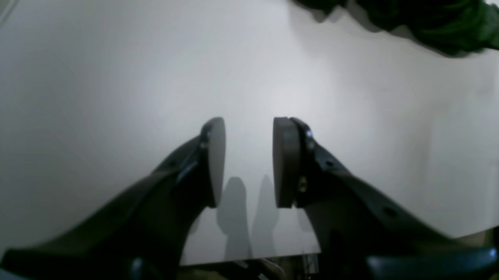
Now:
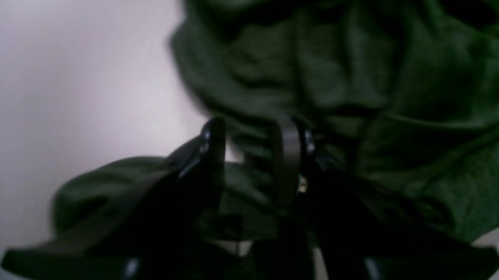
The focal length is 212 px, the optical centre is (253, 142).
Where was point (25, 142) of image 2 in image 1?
[164, 47]
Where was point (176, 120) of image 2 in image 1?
[272, 55]
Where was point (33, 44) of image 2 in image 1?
out of view
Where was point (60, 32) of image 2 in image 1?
out of view
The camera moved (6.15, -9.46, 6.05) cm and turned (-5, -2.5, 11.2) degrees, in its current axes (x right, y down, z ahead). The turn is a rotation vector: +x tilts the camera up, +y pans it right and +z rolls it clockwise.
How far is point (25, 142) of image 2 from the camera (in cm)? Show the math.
In image 1: (164, 47)
Lens distortion: too large to triangulate
Depth ~ 14.5 cm
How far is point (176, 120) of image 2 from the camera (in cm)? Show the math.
In image 1: (272, 55)
Lens distortion: small
Without the rotation = (272, 55) rotated by (5, 2.5, -11.2) degrees = (262, 29)
Shift in y = 29 - 120 = -91 px
Pixels from centre = 29 - 142 = -113 px
Depth = (focal length * move down - pixels from centre * move ahead) / shift = (212 * (-9.46) - (-113) * 6.05) / (-91) = (-2005.52 - (-683.65)) / (-91) = -1321.87 / (-91) = 14.5 cm
